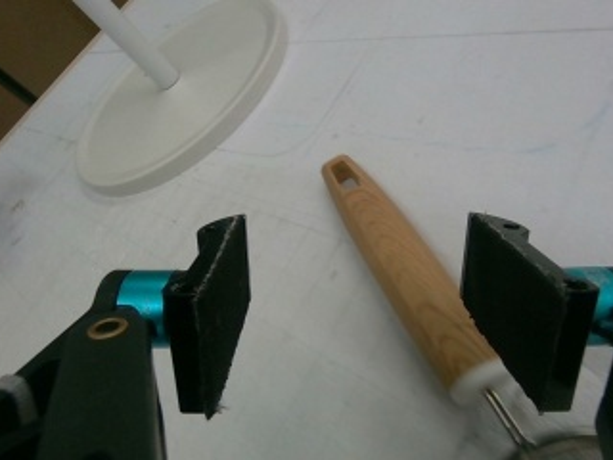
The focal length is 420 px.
Operator: Tell me the distance between the surface at (x=22, y=87) and the surface at (x=175, y=292). In cm, please. A rough figure will do. Just the number.
Robot: 205
Operator: Which is closer to the camera if you compare the surface at (x=71, y=261) and the surface at (x=175, y=292)?
Robot: surface at (x=175, y=292)
Operator: I'm trying to figure out if the surface at (x=200, y=284) or the surface at (x=22, y=87) is closer to the camera. Which?
Robot: surface at (x=200, y=284)
Operator: What's the depth to the surface at (x=297, y=229) (cm)? A rough figure will do. Just the number.
Robot: 21
